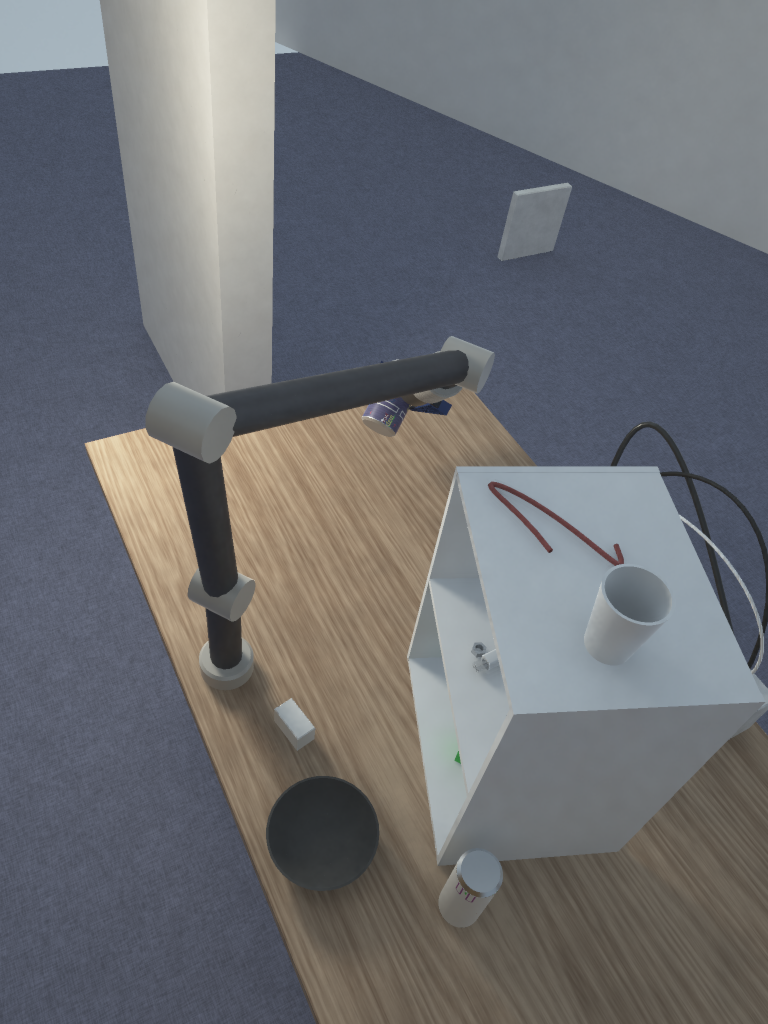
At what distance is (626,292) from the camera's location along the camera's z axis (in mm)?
3488

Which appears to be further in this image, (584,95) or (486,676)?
(584,95)

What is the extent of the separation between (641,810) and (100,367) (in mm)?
2399

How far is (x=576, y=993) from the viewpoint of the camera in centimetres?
94.7

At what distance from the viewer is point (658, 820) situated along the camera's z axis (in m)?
1.10

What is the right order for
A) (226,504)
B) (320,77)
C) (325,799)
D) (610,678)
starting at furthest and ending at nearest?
1. (320,77)
2. (325,799)
3. (226,504)
4. (610,678)

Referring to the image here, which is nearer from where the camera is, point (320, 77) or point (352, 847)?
point (352, 847)

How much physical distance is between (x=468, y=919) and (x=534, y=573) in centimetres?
44.3

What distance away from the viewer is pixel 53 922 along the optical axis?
5.385 ft

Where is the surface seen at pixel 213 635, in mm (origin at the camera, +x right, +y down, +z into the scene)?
(-230, 166, 1076)

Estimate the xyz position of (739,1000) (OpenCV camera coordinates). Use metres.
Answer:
(0.429, 0.589, 0.962)

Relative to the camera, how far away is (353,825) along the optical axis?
1.04m

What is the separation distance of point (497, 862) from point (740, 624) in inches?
67.64

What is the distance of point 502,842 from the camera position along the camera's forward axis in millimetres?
982

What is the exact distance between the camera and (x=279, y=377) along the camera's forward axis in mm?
2850

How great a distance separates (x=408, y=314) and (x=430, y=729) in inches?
91.79

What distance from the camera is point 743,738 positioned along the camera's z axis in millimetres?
1197

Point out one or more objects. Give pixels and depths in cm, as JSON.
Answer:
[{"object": "block", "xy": [294, 724], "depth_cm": 109.1}, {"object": "bowl", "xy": [322, 833], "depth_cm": 103.2}]
